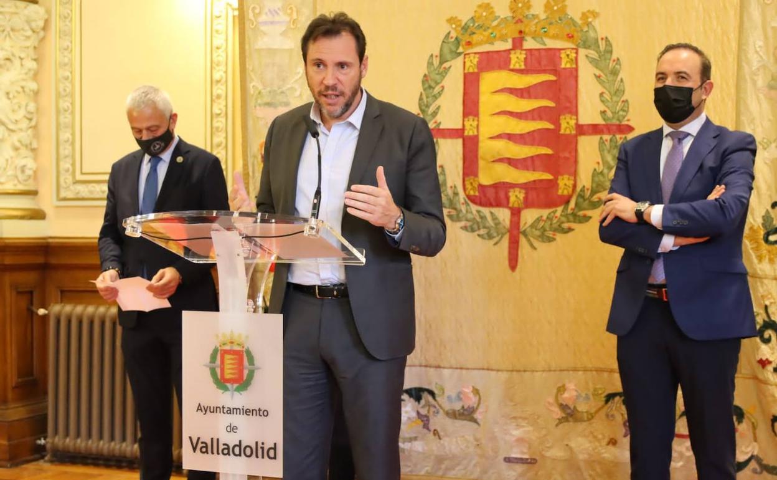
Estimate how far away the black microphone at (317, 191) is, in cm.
236.5
